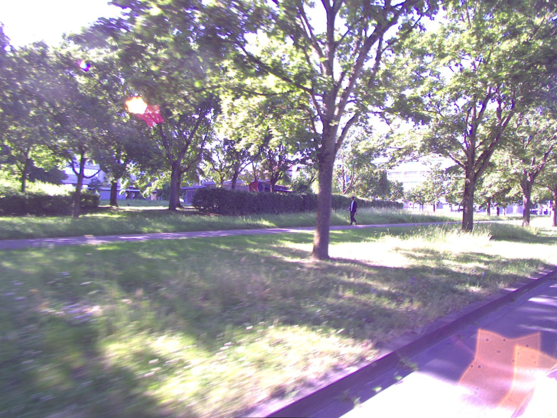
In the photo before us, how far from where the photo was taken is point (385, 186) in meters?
70.9

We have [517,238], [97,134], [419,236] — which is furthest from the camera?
[97,134]

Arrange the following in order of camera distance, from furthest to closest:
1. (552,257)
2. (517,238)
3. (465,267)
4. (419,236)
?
(517,238), (419,236), (552,257), (465,267)

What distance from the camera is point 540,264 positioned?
26.9 feet

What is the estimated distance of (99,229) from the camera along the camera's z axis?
12.3m

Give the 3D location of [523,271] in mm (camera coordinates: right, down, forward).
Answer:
(5008, 1221, 7112)

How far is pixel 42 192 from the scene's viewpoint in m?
23.4

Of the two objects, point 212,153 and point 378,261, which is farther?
point 212,153

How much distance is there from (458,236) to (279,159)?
78.4ft

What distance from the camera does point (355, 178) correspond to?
53673 mm

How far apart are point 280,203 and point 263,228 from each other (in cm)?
1370

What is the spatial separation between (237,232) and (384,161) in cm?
717

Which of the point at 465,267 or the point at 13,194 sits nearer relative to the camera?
the point at 465,267

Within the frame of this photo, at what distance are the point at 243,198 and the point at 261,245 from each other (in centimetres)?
1547

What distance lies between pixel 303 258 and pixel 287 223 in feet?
34.5

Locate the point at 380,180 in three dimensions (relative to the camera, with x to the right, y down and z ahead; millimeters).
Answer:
(21070, -5542, 71388)

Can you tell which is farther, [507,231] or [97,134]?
[97,134]

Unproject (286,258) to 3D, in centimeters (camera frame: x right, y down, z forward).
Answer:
(19, 111, 796)

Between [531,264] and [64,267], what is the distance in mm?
9366

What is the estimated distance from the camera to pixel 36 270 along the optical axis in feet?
18.0

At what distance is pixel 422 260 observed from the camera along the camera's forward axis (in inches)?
322

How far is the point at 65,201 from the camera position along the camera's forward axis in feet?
79.0

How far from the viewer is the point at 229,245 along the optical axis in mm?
9834
